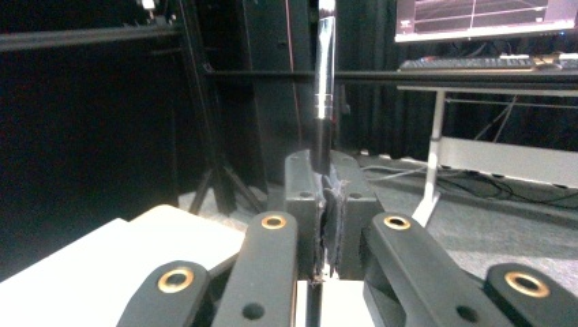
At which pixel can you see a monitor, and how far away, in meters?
(484,17), 1.151 meters

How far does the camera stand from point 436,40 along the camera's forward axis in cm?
127.6

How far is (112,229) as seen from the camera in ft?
1.854

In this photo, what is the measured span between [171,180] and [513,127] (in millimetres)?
1750

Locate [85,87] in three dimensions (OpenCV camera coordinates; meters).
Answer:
(-0.741, -0.275, 1.072)

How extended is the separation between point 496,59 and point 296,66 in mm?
833

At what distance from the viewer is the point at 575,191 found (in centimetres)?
162.4

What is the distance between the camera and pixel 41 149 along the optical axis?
1001mm

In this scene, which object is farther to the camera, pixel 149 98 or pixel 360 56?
pixel 360 56

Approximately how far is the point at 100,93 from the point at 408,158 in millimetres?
1871

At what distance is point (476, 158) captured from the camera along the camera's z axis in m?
1.391

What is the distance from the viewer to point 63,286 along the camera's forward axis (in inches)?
17.27

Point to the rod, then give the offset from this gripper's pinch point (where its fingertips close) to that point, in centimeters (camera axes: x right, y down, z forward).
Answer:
[325,82], offset (0.3, -3.2, -1.9)

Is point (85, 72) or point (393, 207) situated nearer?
point (85, 72)

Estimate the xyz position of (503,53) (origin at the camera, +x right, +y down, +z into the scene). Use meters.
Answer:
(0.938, -0.477, 1.281)

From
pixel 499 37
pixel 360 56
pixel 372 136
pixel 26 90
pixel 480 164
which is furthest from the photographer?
pixel 372 136

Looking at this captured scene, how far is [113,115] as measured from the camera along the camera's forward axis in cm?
117.3

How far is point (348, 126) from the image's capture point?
215.1cm

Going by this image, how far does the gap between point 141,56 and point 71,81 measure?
0.919 feet
